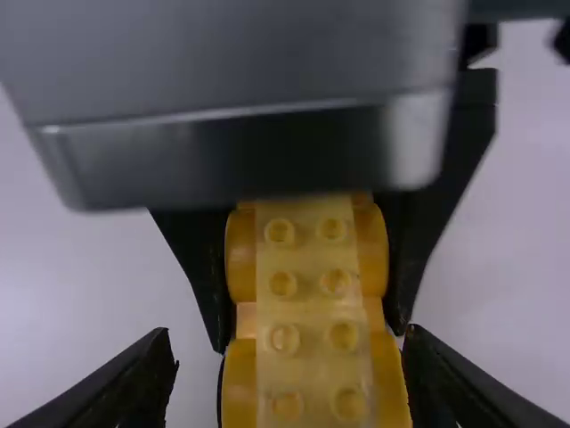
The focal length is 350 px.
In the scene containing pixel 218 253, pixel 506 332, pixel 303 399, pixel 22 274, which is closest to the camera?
pixel 303 399

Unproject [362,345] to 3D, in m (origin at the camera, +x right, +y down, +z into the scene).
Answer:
(0.021, 0.035, 0.096)

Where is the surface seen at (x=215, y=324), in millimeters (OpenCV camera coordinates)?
(-24, 36, 119)

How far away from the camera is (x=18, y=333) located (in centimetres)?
14.4

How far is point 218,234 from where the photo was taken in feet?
0.37

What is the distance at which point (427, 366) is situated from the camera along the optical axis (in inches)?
3.09

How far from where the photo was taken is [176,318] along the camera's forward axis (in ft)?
0.47

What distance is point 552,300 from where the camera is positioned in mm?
136

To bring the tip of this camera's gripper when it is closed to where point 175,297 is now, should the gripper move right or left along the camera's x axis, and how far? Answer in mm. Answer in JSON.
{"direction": "left", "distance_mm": 47}

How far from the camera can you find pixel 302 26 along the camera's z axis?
0.099ft

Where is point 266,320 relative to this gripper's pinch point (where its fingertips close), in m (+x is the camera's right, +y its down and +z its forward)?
(-0.006, -0.006, 0.004)

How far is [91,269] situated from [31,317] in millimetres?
30

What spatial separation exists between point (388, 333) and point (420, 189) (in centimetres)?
4.7

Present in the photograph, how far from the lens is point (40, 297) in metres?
0.15

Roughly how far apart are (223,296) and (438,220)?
0.235 feet

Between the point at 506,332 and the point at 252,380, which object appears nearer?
the point at 252,380

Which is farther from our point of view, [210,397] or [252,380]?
[210,397]

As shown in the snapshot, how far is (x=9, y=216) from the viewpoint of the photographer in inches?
6.49

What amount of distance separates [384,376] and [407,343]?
0.01 m

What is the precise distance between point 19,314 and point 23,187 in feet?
0.20

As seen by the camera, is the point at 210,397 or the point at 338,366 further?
the point at 210,397

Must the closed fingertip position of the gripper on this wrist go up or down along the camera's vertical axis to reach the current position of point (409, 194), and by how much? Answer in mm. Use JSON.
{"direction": "up", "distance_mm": 41}

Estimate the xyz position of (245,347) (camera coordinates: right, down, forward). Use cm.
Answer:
(-1.3, 4.0, 10.9)

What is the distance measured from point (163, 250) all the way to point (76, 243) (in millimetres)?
41

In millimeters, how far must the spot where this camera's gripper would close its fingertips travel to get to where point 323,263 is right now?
25

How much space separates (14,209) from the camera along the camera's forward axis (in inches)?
6.54

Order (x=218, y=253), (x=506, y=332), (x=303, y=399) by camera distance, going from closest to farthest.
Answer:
(x=303, y=399) → (x=218, y=253) → (x=506, y=332)
